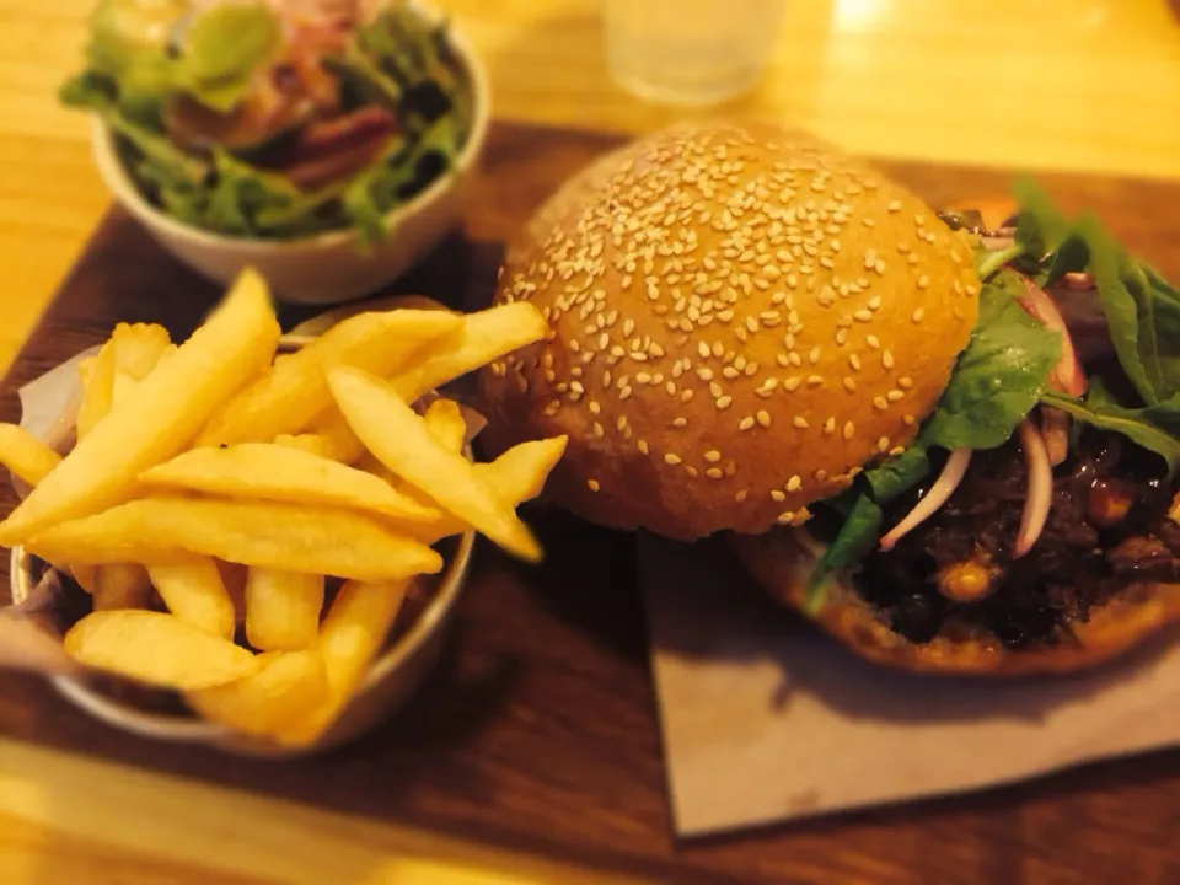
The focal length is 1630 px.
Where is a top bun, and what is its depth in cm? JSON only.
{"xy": [727, 330], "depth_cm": 36.3}
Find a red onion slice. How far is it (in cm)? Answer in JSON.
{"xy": [1035, 489], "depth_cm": 36.6}
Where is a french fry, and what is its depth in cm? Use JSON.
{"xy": [241, 538], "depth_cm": 31.5}
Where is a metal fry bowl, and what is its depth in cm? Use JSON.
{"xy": [354, 715], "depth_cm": 36.6}
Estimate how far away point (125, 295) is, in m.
0.476
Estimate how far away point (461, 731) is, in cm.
38.7
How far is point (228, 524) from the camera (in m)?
0.315
